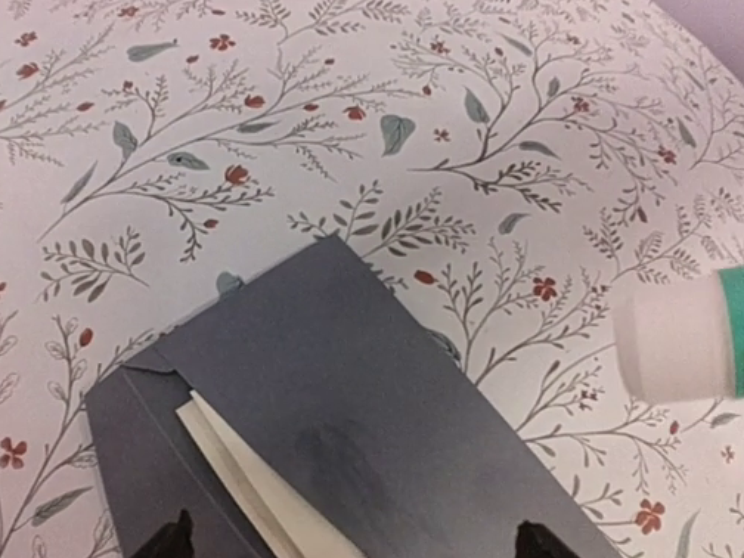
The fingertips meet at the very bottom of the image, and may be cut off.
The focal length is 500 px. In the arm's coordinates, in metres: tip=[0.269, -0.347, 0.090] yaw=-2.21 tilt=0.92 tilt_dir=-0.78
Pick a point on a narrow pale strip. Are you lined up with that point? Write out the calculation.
Narrow pale strip: pixel (284, 518)
Where the gripper would land if lowered straight down: (316, 543)
Error right in the image ≈ -0.011 m
Error up in the image ≈ 0.008 m
Image right, in the arm's axes = (cos(yaw), sin(yaw)) = (cos(-2.21), sin(-2.21)) = (-0.597, -0.803)
Image up, in the arm's axes = (-sin(yaw), cos(yaw)) = (0.803, -0.597)
Move = error right × image right + error up × image up = -0.011 × (-0.597, -0.803) + 0.008 × (0.803, -0.597) = (0.013, 0.004) m
Goal = tip + move = (0.269, -0.347) + (0.013, 0.004) = (0.282, -0.343) m
Length of the move = √(0.013² + 0.004²) = 0.014 m
Lined up (within 0.02 m)? 0.014 < 0.02, so yes
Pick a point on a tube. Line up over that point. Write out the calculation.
Tube: pixel (719, 341)
Where the gripper would land if lowered straight down: (316, 543)
Error right in the image ≈ 0.048 m
Error up in the image ≈ 0.027 m
Image right, in the arm's axes = (cos(yaw), sin(yaw)) = (cos(-2.21), sin(-2.21)) = (-0.597, -0.803)
Image up, in the arm's axes = (-sin(yaw), cos(yaw)) = (0.803, -0.597)
Move = error right × image right + error up × image up = 0.048 × (-0.597, -0.803) + 0.027 × (0.803, -0.597) = (-0.007, -0.055) m
Goal = tip + move = (0.269, -0.347) + (-0.007, -0.055) = (0.262, -0.402) m
Length of the move = √((-0.007)² + (-0.055)²) = 0.055 m
Already lined up (within 0.02 m)? 0.055 ≥ 0.02, so no
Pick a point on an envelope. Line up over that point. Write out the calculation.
Envelope: pixel (372, 422)
Where the gripper would land if lowered straight down: (316, 543)
Error right in the image ≈ 0.021 m
Error up in the image ≈ 0.044 m
Image right, in the arm's axes = (cos(yaw), sin(yaw)) = (cos(-2.21), sin(-2.21)) = (-0.597, -0.803)
Image up, in the arm's axes = (-sin(yaw), cos(yaw)) = (0.803, -0.597)
Move = error right × image right + error up × image up = 0.021 × (-0.597, -0.803) + 0.044 × (0.803, -0.597) = (0.023, -0.043) m
Goal = tip + move = (0.269, -0.347) + (0.023, -0.043) = (0.292, -0.390) m
Length of the move = √(0.023² + (-0.043)²) = 0.049 m
Already lined up (within 0.02 m)? 0.049 ≥ 0.02, so no
